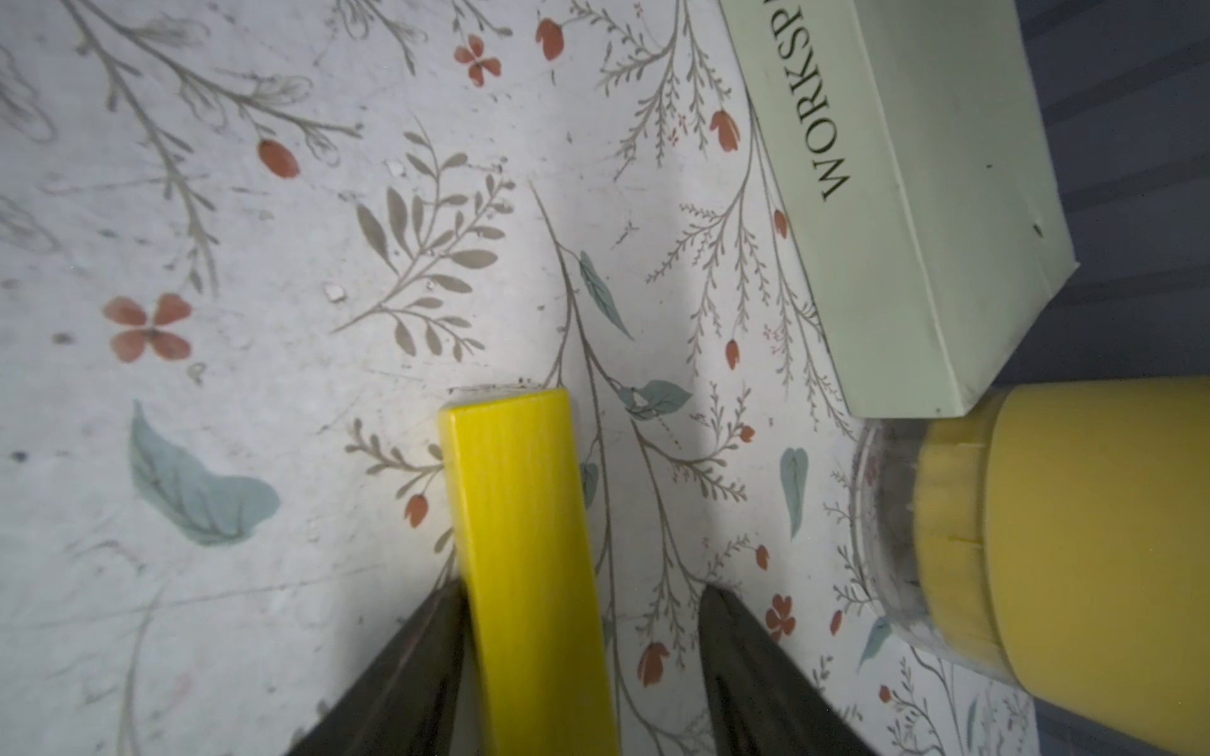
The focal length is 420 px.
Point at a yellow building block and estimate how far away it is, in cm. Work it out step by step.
Position in the image: (510, 439)
Edges: (467, 589), (593, 571)
Size in pixels = sqrt((593 - 467)^2 + (589 - 571)^2) = 127 px
True size: about 2.9 cm
Distance from the camera = focal length * true size / size in pixels = 420 * 2.9 / 127 = 9.6 cm
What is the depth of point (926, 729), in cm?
20.3
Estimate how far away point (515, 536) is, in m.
0.093
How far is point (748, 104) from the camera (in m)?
0.171
